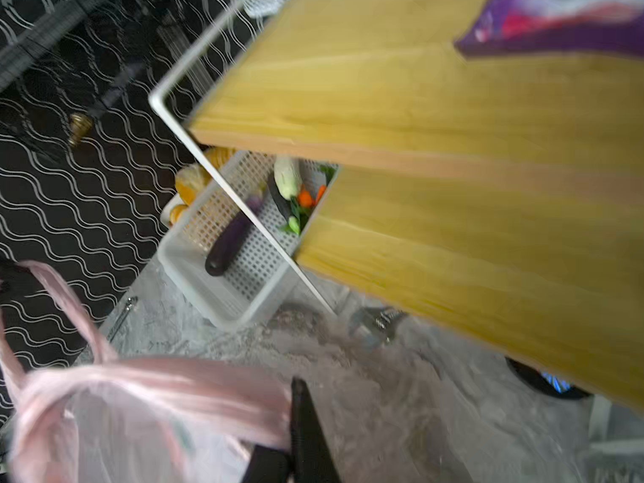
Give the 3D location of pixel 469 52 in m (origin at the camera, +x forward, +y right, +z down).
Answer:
(0.110, 0.054, -0.066)

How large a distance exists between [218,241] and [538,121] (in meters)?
0.506

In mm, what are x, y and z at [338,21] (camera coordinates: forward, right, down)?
(174, 9, -127)

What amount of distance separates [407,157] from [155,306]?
0.613 metres

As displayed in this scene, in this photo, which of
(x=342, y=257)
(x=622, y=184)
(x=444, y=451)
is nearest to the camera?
(x=622, y=184)

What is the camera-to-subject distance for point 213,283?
51.0cm

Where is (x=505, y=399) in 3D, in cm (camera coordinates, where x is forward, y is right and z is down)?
(33.8, 19.6, 16.0)

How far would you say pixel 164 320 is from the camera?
537 millimetres

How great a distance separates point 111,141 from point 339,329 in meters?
0.598

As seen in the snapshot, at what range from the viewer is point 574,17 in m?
0.088

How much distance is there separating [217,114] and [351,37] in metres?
0.089

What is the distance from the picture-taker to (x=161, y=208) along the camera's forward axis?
27.46 inches

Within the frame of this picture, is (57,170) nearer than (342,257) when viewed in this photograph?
No

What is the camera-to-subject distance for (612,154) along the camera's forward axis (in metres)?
0.085

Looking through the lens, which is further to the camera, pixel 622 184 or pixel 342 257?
pixel 342 257

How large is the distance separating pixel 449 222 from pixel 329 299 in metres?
0.232

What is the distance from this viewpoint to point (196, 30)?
58.8 cm

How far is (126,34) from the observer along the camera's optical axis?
511mm

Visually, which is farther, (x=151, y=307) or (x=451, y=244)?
(x=151, y=307)

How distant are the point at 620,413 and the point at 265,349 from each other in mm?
397

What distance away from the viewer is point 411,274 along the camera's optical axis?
26.5 centimetres

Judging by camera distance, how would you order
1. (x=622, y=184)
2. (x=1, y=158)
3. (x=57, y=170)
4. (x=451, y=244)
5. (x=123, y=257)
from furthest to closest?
(x=123, y=257) → (x=57, y=170) → (x=1, y=158) → (x=451, y=244) → (x=622, y=184)

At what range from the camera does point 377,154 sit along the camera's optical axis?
115 mm
